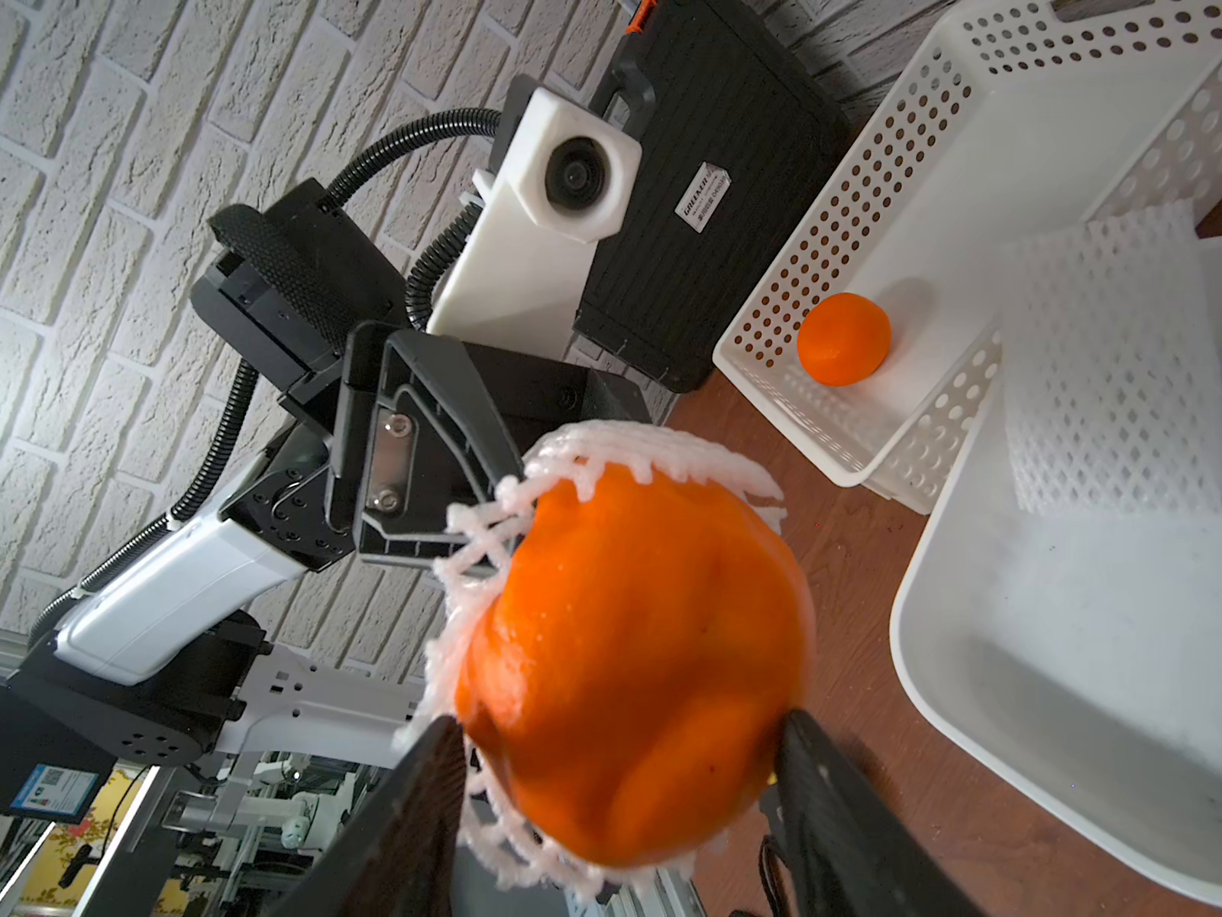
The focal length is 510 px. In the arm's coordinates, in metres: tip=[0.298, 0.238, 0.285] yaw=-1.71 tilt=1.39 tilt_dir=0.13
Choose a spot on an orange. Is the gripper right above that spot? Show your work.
Orange: at (635, 670)
Going straight down, the gripper lands at: (1116, 873)
Error right in the image ≈ 0.018 m, ignoring height (the point only appears left of the landing spot because of the viewpoint)
Error up in the image ≈ 0.004 m
Image right, in the arm's axes = (cos(yaw), sin(yaw)) = (cos(-1.71), sin(-1.71)) = (-0.139, -0.990)
Image up, in the arm's axes = (-sin(yaw), cos(yaw)) = (0.990, -0.139)
Move = error right · image right + error up · image up = 0.018 · (-0.139, -0.990) + 0.004 · (0.990, -0.139) = (0.001, -0.018) m
Goal = tip + move = (0.298, 0.238) + (0.001, -0.018) = (0.299, 0.220) m
Distance to move = √(0.001² + (-0.018)²) = 0.018 m
Lined up (within 0.02 m)? 0.018 < 0.02, so yes
